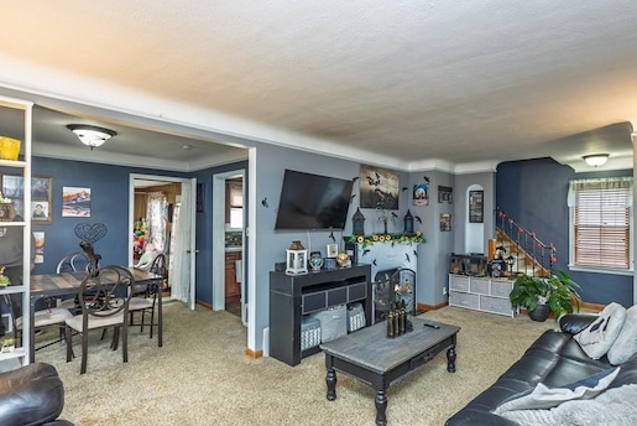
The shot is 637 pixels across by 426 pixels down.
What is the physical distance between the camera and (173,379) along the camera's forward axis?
3.18 m

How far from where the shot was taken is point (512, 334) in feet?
13.6

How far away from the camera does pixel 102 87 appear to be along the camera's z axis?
273cm

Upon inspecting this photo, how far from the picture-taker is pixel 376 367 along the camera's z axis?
2.34m

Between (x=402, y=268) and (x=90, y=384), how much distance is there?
3921 millimetres

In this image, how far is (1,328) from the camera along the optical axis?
4231 mm

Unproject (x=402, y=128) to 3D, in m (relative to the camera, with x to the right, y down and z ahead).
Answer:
(0.89, -0.88, 3.71)

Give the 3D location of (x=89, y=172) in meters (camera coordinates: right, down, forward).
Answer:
(-3.03, -0.53, 5.09)

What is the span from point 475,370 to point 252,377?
79.0 inches

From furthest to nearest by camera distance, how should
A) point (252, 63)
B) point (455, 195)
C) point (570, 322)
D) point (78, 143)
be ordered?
point (455, 195)
point (78, 143)
point (570, 322)
point (252, 63)

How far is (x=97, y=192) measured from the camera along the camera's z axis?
514 cm

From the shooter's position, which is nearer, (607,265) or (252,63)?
(252,63)

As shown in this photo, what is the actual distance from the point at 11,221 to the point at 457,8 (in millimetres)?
2961

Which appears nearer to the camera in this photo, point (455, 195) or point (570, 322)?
point (570, 322)

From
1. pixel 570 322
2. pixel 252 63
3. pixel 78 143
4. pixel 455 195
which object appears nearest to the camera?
pixel 252 63

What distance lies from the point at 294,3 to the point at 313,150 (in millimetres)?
2624

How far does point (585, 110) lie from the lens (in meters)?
2.92

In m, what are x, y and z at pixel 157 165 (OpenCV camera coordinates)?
(-2.37, -0.71, 5.61)

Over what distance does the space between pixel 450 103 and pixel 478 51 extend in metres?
0.91

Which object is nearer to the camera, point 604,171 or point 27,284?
point 27,284

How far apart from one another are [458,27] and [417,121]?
172cm

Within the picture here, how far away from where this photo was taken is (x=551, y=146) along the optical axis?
4.28 metres

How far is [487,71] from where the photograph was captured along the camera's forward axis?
226 cm
